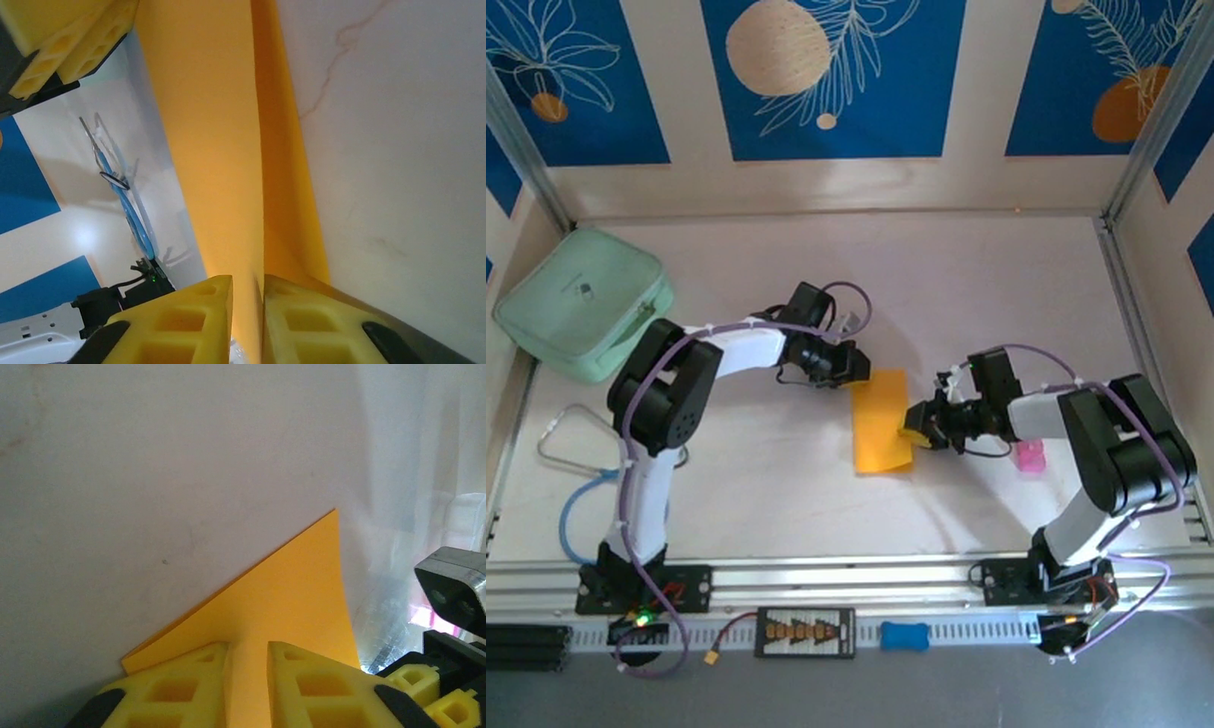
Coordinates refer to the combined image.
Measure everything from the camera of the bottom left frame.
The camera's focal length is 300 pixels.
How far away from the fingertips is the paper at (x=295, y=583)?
0.035 metres.

